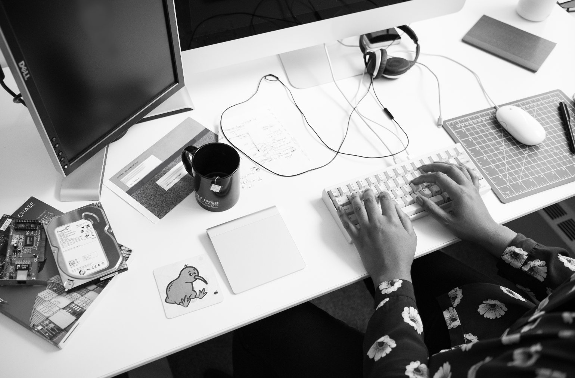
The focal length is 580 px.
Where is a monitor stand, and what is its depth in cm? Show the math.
Location: (96, 163)
Endpoints: (61, 200), (187, 91)
Size in pixels = √((187 − 61)² + (200 − 91)²) = 167 px
Real size ≈ 30.2 cm
Distance from the camera = focal length × real size ÷ size in pixels = 580 × 30.2 ÷ 167 = 104.9 cm
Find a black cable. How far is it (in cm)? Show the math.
Location: (311, 127)
Endpoints: (220, 116), (407, 144)
Size in pixels = √((407 − 220)² + (144 − 116)²) = 189 px
Real size ≈ 40.9 cm
Distance from the camera = focal length × real size ÷ size in pixels = 580 × 40.9 ÷ 189 = 125.5 cm
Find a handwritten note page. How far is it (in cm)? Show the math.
Location: (271, 142)
Endpoints: (226, 120), (313, 166)
Size in pixels = √((313 − 226)² + (166 − 120)²) = 98 px
Real size ≈ 19.5 cm
Distance from the camera = focal length × real size ÷ size in pixels = 580 × 19.5 ÷ 98 = 115.4 cm
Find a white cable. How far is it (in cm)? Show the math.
Location: (352, 107)
Endpoints: (323, 43), (395, 158)
Size in pixels = √((395 − 323)² + (158 − 43)²) = 136 px
Real size ≈ 28.0 cm
Distance from the camera = focal length × real size ÷ size in pixels = 580 × 28.0 ÷ 136 = 119.4 cm
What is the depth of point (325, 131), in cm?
116.5
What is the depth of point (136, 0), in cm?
93.5
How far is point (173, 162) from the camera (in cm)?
109.1
